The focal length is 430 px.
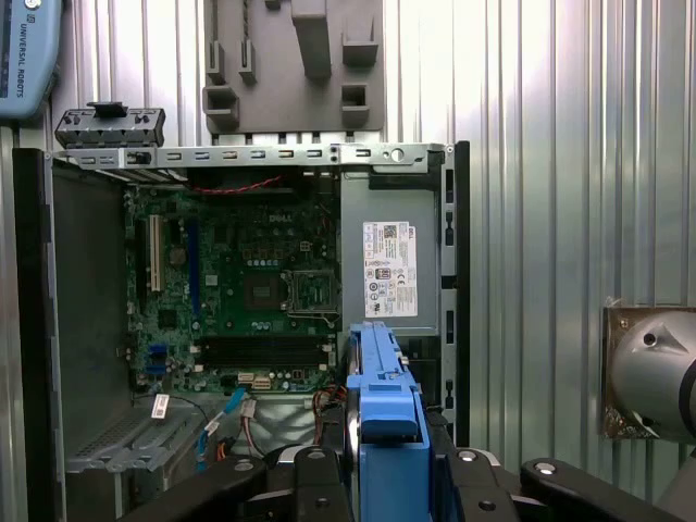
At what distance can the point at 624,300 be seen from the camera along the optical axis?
1.665ft

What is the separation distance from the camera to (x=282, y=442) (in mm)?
511

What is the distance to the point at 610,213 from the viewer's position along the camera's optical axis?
0.505m

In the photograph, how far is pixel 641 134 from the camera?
1.648 feet

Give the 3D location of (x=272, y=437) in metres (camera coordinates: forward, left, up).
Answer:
(0.510, 0.090, -0.204)

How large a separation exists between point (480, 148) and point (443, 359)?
10.93 inches

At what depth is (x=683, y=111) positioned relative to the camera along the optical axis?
0.501 m

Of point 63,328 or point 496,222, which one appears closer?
point 63,328

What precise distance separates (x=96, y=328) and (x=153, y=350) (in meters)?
0.077

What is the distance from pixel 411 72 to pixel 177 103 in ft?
0.910

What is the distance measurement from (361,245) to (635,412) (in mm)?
385

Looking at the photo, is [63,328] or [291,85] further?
[291,85]

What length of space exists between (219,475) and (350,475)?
4.4 centimetres

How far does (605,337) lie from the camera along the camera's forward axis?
50.5 centimetres

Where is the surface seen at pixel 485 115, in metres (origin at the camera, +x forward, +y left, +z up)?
(0.502, -0.162, 0.177)

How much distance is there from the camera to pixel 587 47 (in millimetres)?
500

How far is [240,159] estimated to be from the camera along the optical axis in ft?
1.092

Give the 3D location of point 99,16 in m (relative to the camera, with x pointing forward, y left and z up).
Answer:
(0.500, 0.292, 0.293)

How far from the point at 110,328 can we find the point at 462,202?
38.4cm

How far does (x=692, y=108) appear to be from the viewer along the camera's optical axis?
50.1 cm
